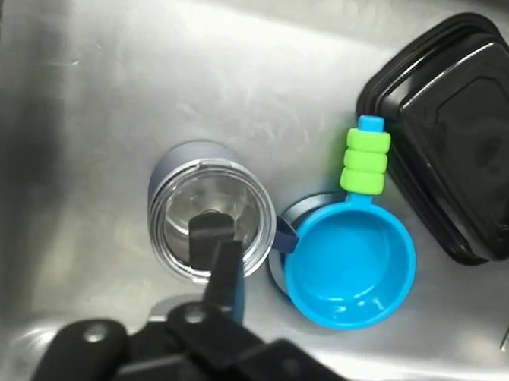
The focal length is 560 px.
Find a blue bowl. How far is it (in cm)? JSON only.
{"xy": [351, 262], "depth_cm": 52.2}
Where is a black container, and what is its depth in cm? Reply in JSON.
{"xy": [482, 169], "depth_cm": 47.5}
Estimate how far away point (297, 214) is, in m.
0.495
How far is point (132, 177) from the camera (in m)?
0.466
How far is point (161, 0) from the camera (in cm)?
43.5
